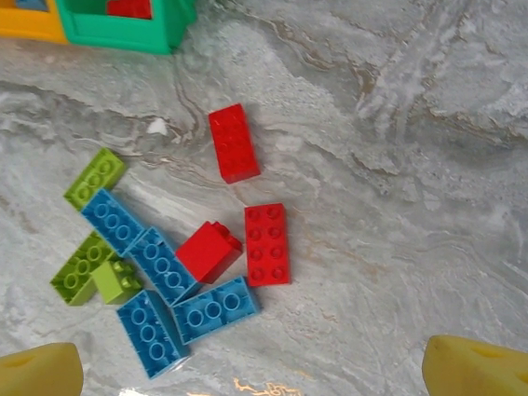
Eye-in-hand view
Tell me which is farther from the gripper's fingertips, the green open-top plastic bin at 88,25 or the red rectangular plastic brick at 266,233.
the green open-top plastic bin
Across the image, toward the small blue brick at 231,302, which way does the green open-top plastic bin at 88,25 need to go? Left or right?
right
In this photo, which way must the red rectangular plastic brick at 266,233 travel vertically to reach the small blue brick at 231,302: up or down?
down
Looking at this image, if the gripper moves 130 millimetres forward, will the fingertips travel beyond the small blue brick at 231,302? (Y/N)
N
